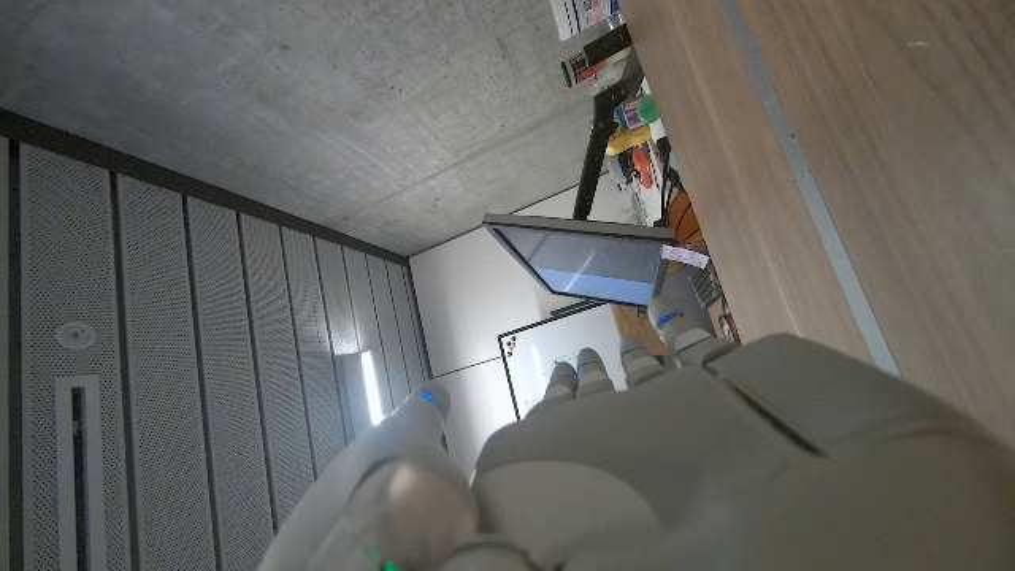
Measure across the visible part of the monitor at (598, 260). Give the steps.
Real span ≈ 35.6 cm
Endpoints: (507, 251), (665, 268)
Span in pixels = √((665 − 507)² + (268 − 251)²) = 159 px
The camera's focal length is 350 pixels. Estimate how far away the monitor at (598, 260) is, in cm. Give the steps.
Distance from the camera = focal length × real span / span in pixels = 350 × 35.6 / 159 = 78.4 cm
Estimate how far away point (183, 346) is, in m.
1.22
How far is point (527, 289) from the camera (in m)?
2.41
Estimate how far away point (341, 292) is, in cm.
197.9
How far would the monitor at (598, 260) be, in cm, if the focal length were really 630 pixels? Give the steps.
Distance from the camera = focal length × real span / span in pixels = 630 × 35.6 / 159 = 141.1 cm
